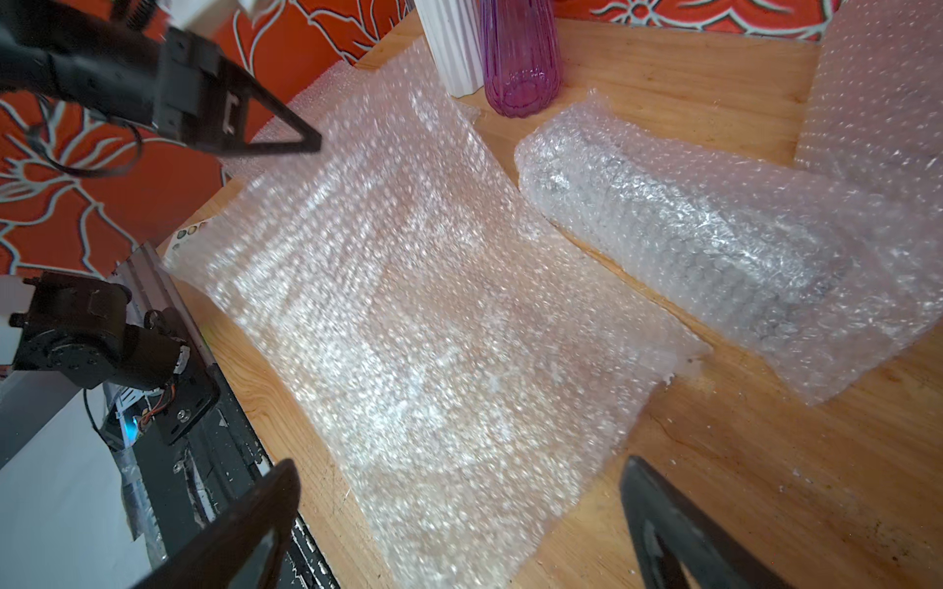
Input: Tell me how far the end effector's fingertips are from the bubble-wrap sheet seen at (469, 359).
Output: around 227mm
